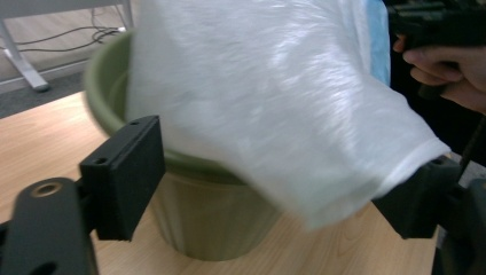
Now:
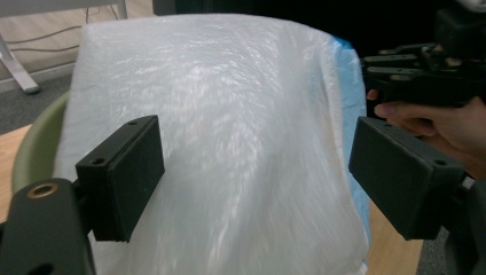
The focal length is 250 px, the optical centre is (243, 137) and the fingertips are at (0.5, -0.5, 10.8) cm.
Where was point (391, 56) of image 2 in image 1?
[420, 3]
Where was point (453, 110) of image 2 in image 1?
[480, 49]
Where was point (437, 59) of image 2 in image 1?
[466, 1]
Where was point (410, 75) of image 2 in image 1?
[441, 15]
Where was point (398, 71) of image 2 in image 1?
[428, 13]
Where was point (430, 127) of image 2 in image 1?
[456, 72]
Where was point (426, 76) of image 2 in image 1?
[457, 14]
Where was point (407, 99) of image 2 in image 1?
[436, 41]
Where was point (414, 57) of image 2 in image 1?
[442, 4]
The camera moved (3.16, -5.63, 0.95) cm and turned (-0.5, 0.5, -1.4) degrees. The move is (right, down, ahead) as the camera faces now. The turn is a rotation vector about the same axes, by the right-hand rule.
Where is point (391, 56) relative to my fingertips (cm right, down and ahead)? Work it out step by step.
Same point in image 1: (420, 3)
Lens distortion: small
Corrected for the turn = (420, 3) rotated by (0.5, -0.5, 1.4) degrees = (421, 5)
Shift in y = 5 - 56 = -51 px
Pixels from centre = 5 - 137 = -132 px
Depth = (focal length · move down - pixels from centre · move ahead) / shift = (250 · (-5.63) - (-132) · 0.95) / (-51) = (-1407.5 - (-125.4)) / (-51) = -1282.1 / (-51) = 25.1 cm
Right of the camera ≈ 15.1 cm
Down from the camera ≈ -8.2 cm
Offset = (right, down, depth) - fingertips = (15.1, -8.2, 25.1) - (0.5, -0.5, 10.8) = (14.6, -7.7, 14.3) cm
Between the fingers? no
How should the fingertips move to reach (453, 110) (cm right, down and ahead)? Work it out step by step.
Same point in image 1: (480, 49)
Lens distortion: small
Corrected for the turn = (480, 49) rotated by (0.5, -0.5, 1.4) degrees = (479, 53)
Shift in y = 53 - 110 = -57 px
Pixels from centre = 53 - 137 = -84 px
Depth = (focal length · move down - pixels from centre · move ahead) / shift = (250 · (-5.63) - (-84) · 0.95) / (-57) = (-1407.5 - (-79.8)) / (-57) = -1327.7 / (-57) = 23.3 cm
Right of the camera ≈ 19.9 cm
Down from the camera ≈ -2.6 cm
Offset = (right, down, depth) - fingertips = (19.9, -2.6, 23.3) - (0.5, -0.5, 10.8) = (19.4, -2.1, 12.5) cm
Between the fingers? no
